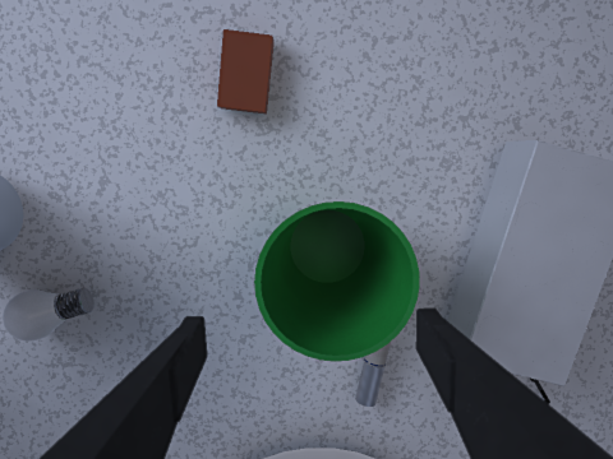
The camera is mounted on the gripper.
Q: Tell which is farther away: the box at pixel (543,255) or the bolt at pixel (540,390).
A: the bolt
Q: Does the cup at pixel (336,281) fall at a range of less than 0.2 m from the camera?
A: no
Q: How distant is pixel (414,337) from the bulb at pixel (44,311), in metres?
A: about 0.237 m
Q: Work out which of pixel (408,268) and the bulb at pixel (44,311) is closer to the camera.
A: pixel (408,268)
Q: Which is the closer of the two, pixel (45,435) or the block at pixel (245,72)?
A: the block at pixel (245,72)
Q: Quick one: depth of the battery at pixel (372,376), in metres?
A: about 0.315 m
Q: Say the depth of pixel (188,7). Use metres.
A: about 0.290 m
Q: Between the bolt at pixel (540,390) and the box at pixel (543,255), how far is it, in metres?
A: about 0.113 m
